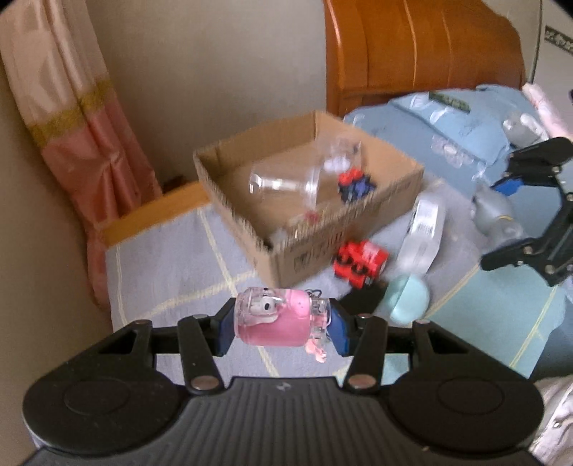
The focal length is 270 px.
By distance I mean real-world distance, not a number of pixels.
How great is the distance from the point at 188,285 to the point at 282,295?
210mm

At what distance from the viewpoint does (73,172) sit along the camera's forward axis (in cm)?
47.5

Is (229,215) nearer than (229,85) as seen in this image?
Yes

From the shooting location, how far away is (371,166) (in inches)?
15.92

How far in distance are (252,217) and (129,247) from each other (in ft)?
0.65

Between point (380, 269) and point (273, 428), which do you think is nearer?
point (273, 428)

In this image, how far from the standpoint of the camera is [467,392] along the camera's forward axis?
0.149 feet

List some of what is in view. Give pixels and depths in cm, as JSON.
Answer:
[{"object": "white container", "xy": [424, 229], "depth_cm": 26.4}, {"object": "pink keychain charm", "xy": [274, 323], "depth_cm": 12.7}]

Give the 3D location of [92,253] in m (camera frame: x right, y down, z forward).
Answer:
(-0.509, 0.033, 0.579)

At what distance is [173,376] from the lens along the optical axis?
0.23 metres

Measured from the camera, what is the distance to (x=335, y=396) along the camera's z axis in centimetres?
5.3

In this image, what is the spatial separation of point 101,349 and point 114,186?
24.70 inches

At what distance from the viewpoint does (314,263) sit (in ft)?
0.96

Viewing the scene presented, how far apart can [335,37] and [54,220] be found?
37.34 inches

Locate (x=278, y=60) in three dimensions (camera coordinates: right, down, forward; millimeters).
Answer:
(-18, -645, 796)

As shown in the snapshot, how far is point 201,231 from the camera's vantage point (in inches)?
14.49

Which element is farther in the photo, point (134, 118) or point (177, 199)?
point (134, 118)

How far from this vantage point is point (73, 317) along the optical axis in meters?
0.42
